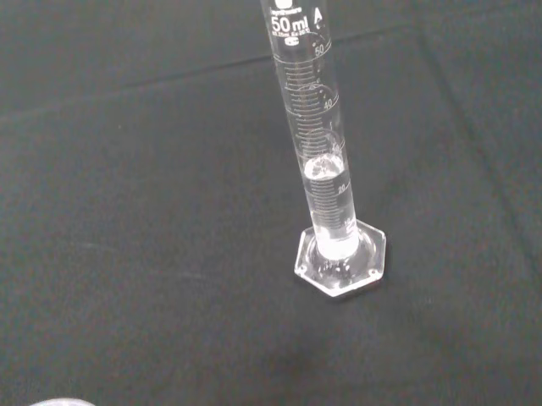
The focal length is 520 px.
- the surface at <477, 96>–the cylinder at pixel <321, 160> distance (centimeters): 21.4
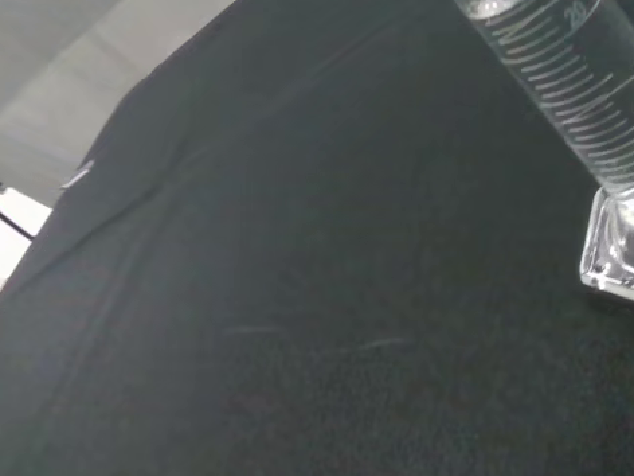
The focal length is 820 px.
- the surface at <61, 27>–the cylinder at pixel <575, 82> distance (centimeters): 157.0
